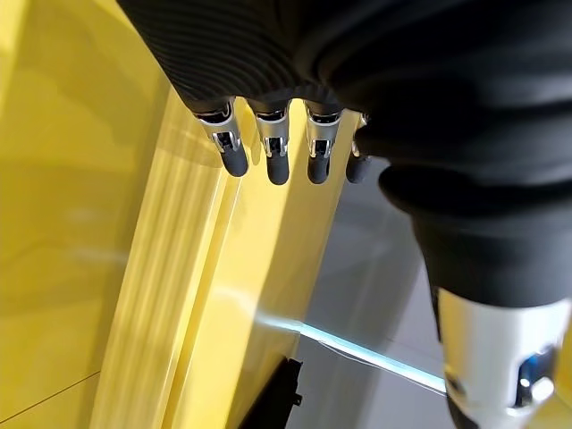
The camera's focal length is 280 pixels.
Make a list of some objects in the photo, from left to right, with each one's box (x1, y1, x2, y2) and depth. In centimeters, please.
- yellow panel: [0, 0, 168, 421]; 29.7 cm
- yellow panel: [91, 96, 357, 429]; 18.1 cm
- black plastic part: [221, 145, 248, 177]; 14.7 cm
- white light strip: [259, 316, 446, 394]; 66.9 cm
- black plastic part: [266, 154, 290, 185]; 16.8 cm
- black plastic part: [307, 153, 330, 184]; 16.4 cm
- black plastic part: [346, 152, 371, 184]; 16.0 cm

